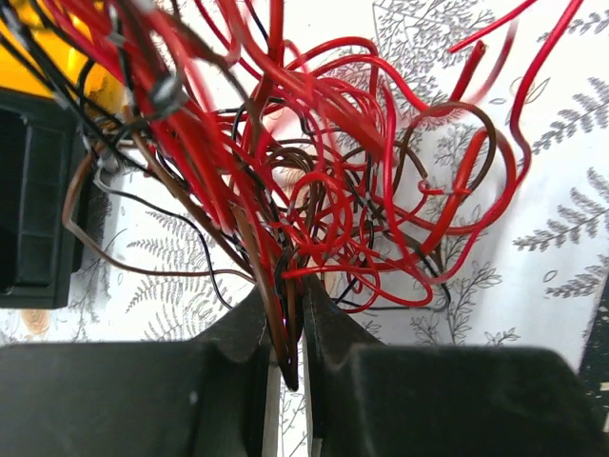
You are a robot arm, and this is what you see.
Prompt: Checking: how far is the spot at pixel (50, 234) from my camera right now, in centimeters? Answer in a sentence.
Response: The distance between the lens and the spot at pixel (50, 234) is 21.0 cm.

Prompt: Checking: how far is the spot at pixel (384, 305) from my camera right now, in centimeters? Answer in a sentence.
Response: The distance between the lens and the spot at pixel (384, 305) is 16.0 cm.

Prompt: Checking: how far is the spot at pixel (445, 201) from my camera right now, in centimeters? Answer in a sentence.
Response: The distance between the lens and the spot at pixel (445, 201) is 14.5 cm.

